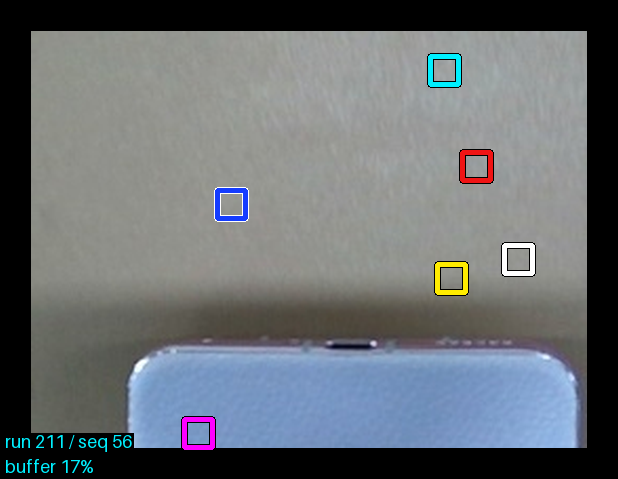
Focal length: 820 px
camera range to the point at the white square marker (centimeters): 14.4
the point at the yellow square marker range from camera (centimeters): 14.6
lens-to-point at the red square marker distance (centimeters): 14.5
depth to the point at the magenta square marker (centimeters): 13.4
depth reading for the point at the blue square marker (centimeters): 15.1
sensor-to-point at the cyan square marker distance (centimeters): 14.5
